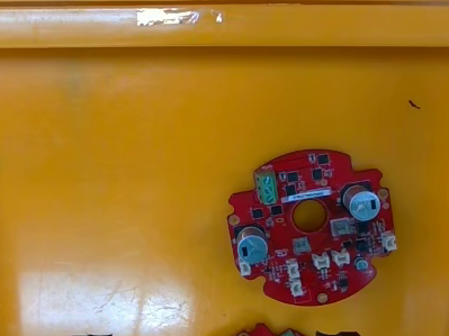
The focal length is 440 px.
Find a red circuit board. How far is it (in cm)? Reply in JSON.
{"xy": [293, 266], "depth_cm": 24.6}
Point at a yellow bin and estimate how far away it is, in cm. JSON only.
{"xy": [115, 64], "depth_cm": 23.1}
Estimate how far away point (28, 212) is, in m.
0.26
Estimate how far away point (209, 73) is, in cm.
23.2
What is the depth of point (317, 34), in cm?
16.4
